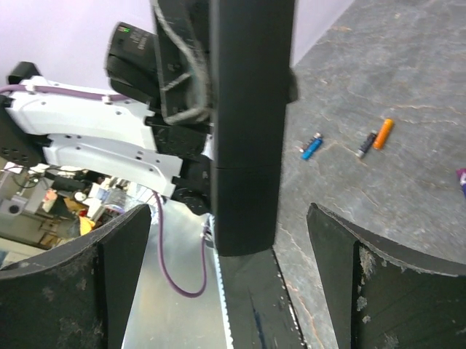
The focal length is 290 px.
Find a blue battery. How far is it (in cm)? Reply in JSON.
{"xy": [306, 155], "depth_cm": 47.1}
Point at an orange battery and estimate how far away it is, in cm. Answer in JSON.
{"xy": [387, 126], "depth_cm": 37.5}
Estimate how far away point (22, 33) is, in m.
0.57
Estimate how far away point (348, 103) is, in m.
0.46
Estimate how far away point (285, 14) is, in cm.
12.3
